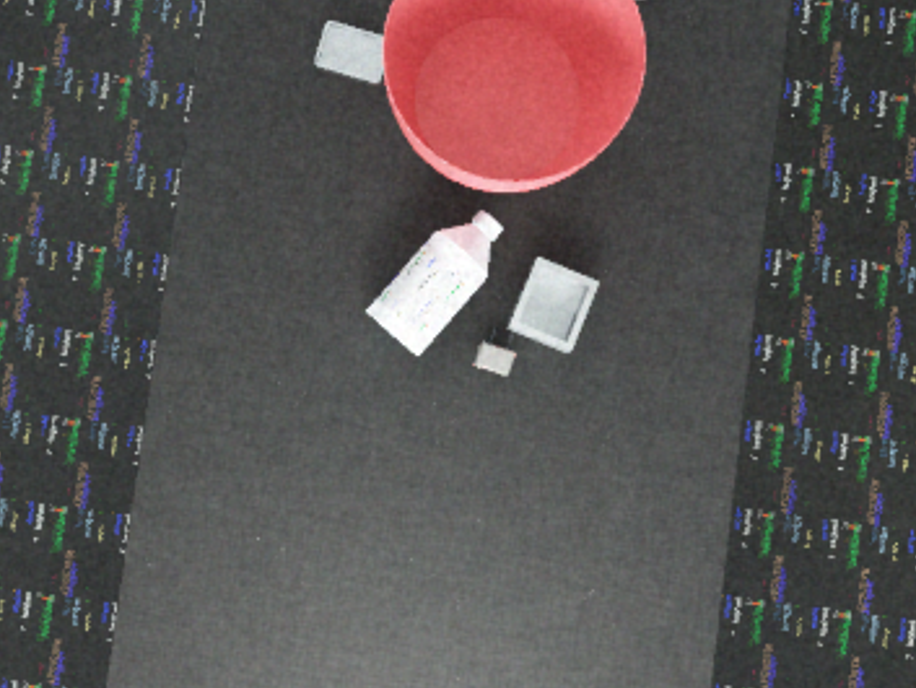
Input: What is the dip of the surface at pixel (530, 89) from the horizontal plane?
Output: 0 degrees
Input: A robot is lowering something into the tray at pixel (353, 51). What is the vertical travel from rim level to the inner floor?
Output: 1 cm
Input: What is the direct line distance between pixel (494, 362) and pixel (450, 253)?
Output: 12 cm
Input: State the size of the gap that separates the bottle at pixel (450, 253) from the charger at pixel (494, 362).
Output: 4 cm
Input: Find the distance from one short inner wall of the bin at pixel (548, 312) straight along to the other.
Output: 6 cm
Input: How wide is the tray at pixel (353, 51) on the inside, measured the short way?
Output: 4 cm
